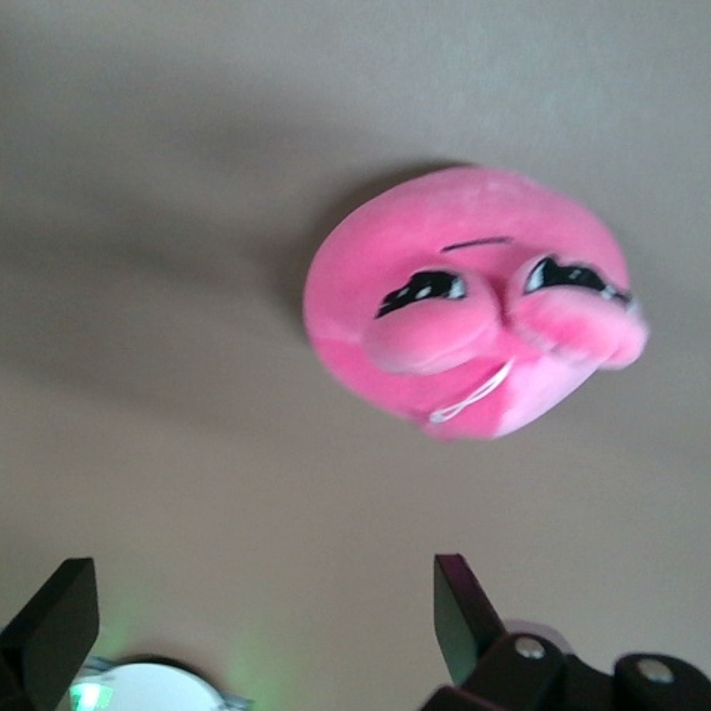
Starting from the current fingertip position, how should the arm move in the gripper frame to reach the plush?
=> Right: 7.8 centimeters, up: 7.6 centimeters, forward: 7.9 centimeters.
